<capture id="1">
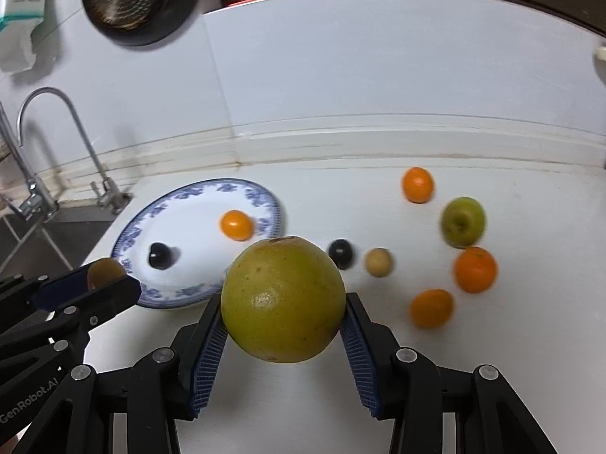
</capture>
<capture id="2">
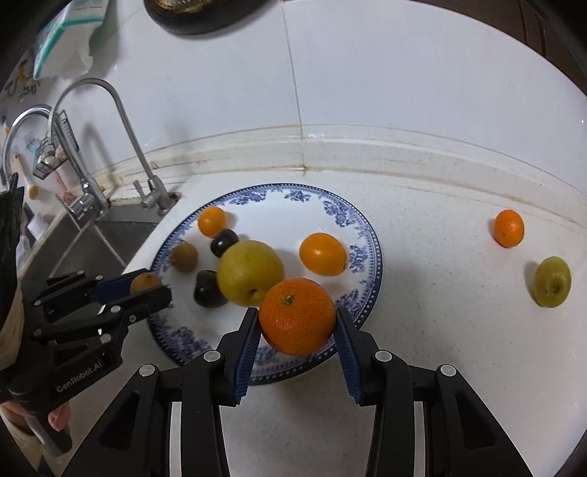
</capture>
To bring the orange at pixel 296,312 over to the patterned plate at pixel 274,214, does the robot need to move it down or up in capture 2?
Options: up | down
up

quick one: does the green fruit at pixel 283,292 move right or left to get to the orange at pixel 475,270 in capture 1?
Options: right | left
right

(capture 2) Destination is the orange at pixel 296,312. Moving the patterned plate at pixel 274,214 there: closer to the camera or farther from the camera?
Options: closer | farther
closer

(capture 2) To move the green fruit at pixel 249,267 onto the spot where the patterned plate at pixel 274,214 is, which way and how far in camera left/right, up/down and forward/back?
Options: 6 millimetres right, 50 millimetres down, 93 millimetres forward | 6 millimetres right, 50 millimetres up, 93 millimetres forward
6 millimetres right, 50 millimetres up, 93 millimetres forward

